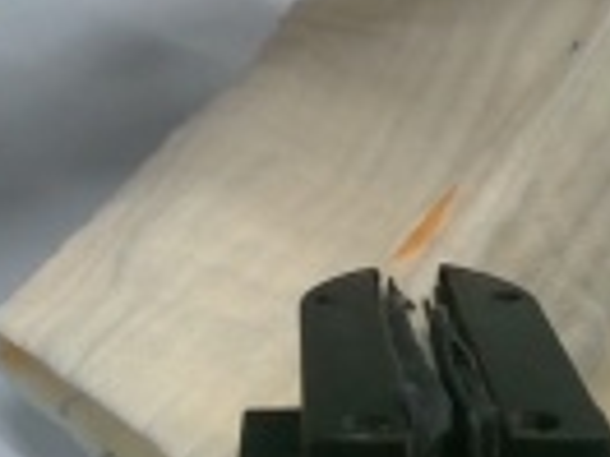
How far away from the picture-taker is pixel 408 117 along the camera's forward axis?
17.7cm

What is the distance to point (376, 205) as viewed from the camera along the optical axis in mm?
172

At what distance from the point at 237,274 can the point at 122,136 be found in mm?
75

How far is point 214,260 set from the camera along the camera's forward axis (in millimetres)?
174

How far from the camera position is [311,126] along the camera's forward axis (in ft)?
0.601

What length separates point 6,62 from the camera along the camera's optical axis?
259 millimetres

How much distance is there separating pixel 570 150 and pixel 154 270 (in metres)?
0.076

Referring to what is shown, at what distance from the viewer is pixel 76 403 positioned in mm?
172

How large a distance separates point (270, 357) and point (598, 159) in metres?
0.059

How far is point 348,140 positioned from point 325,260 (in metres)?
0.023

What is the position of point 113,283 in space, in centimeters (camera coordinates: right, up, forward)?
(-3.4, -1.0, 17.7)

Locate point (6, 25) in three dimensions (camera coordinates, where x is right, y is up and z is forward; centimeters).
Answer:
(-7.8, 5.3, 26.8)

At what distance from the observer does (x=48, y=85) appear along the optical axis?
0.250 m

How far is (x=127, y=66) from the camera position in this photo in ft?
0.815

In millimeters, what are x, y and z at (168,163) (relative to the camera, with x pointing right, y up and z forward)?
(-25, 12, 190)

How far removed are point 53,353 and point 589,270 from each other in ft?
0.297

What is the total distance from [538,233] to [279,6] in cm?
13.4

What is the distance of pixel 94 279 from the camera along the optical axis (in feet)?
0.587
